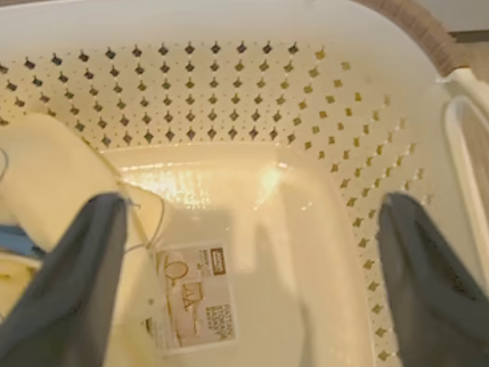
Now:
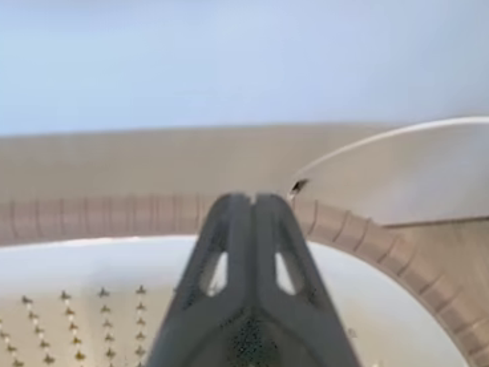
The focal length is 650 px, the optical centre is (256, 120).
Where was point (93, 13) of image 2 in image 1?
out of view
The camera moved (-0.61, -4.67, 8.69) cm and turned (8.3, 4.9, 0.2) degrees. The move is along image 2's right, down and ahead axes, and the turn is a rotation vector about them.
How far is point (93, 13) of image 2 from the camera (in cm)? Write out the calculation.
In image 1: out of view, so can't triangulate
Depth by eye ≈ 14.7 cm
